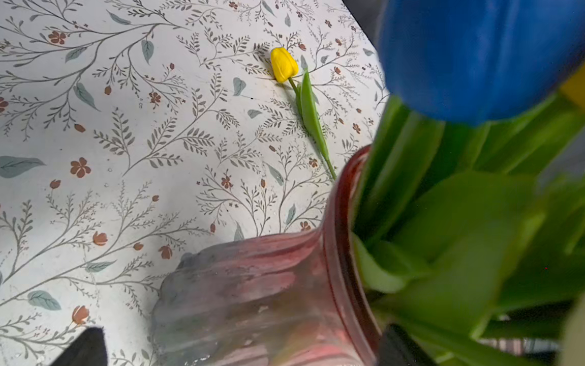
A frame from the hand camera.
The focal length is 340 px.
the spot at (364, 33) distance from viewpoint (inches) = 26.6
farther item, the spot at (76, 233) vs the spot at (268, 123) = spot at (268, 123)
far object the spot at (141, 200) vs the spot at (288, 151) = spot at (288, 151)
range to the spot at (289, 257) (inches) = 7.0
